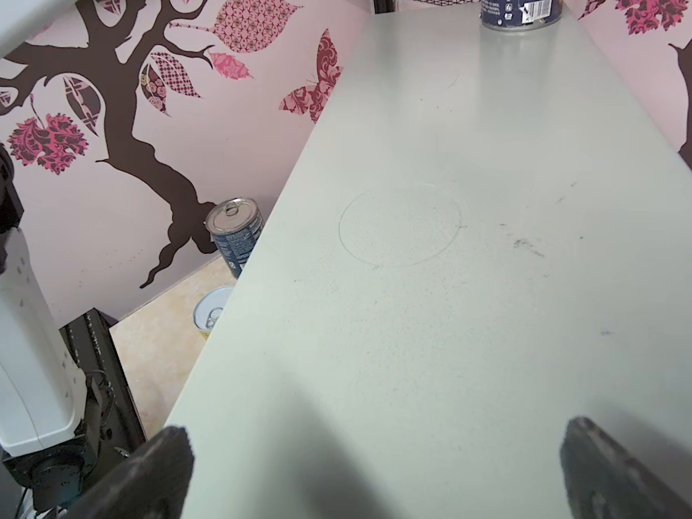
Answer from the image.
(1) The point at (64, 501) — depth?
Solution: 43 cm
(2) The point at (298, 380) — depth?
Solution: 14 cm
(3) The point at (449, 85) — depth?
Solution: 28 cm
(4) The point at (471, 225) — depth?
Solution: 17 cm
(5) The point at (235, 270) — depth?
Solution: 68 cm
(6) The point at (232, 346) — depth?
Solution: 16 cm
